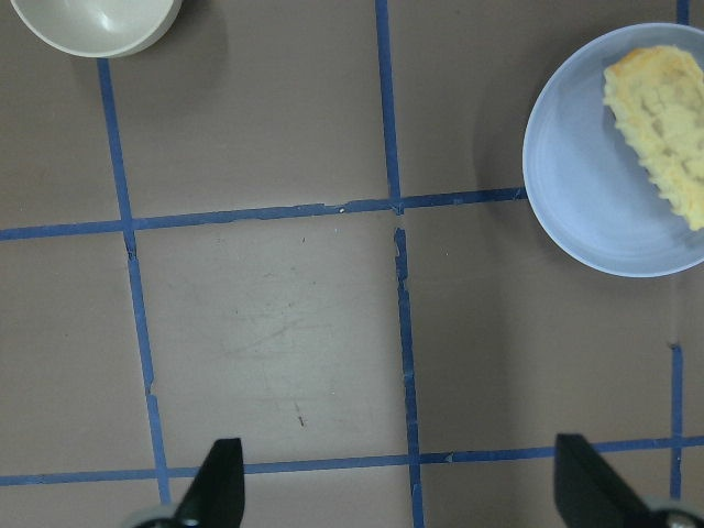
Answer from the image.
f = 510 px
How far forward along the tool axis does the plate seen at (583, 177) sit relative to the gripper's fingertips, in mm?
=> about 288 millimeters
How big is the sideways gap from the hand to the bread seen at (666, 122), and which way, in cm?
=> right 22.1 centimeters
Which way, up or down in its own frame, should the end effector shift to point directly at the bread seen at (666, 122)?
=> up
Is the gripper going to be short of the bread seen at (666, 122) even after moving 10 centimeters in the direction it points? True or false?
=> true
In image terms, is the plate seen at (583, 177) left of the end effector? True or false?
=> false
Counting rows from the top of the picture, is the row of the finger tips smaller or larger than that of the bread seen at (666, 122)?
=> larger
